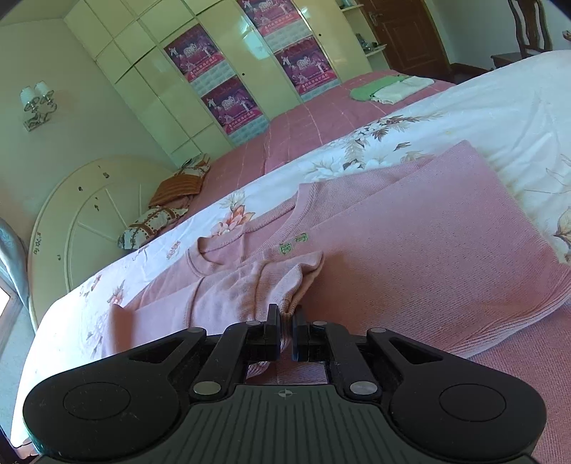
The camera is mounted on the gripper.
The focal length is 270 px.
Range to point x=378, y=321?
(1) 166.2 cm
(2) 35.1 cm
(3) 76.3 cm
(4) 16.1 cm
(4) 16.1 cm
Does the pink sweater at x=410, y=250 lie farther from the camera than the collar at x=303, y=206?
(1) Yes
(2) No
(2) No
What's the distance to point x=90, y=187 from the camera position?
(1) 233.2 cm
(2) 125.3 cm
(2) 125.3 cm
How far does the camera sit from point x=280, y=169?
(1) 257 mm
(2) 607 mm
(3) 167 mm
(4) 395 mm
(4) 395 mm
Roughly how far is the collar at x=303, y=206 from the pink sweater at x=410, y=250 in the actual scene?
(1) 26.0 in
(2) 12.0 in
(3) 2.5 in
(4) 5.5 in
(4) 5.5 in
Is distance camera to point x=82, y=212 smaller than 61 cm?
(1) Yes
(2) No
(2) No
